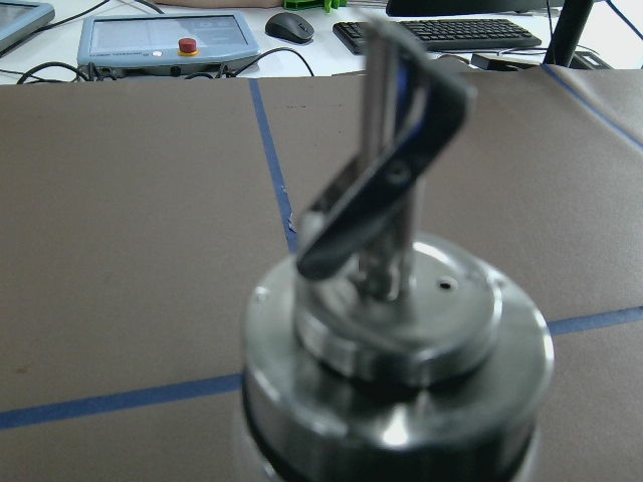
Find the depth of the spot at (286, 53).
890 mm.

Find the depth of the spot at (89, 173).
394 mm.

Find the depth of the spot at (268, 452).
145 mm.

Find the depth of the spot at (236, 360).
270 mm.

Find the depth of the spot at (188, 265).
323 mm.

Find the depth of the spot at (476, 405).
132 mm.

